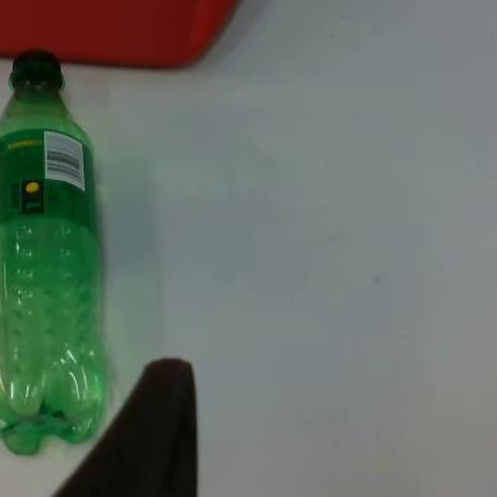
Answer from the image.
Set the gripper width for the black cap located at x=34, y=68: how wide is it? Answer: around 2.8 centimeters
